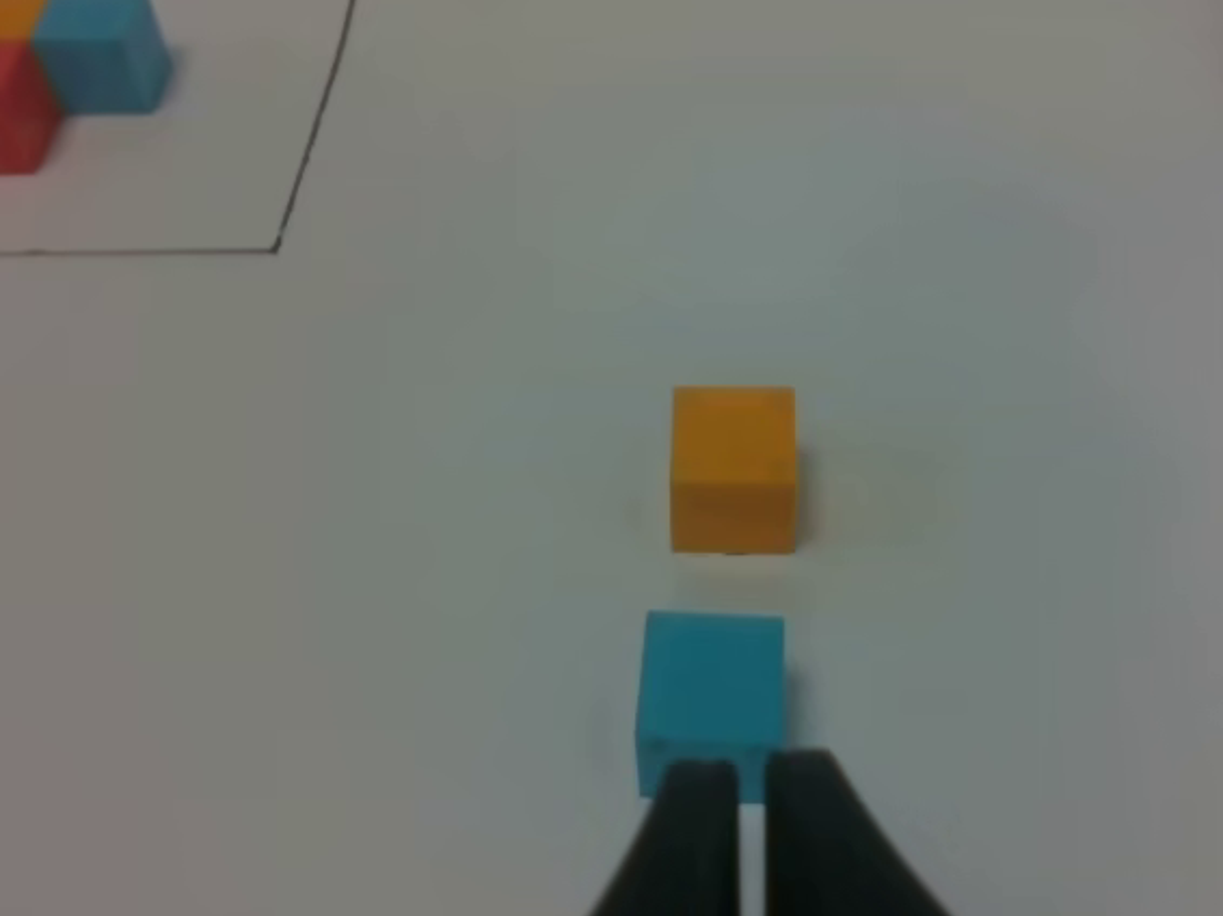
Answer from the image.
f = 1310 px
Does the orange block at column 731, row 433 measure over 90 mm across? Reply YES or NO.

NO

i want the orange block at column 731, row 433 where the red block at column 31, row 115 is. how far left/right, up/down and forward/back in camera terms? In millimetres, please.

left: 290, up: 138, forward: 131

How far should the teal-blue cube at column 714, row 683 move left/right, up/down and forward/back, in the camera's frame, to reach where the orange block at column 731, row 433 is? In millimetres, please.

right: 6, up: 73, forward: 54

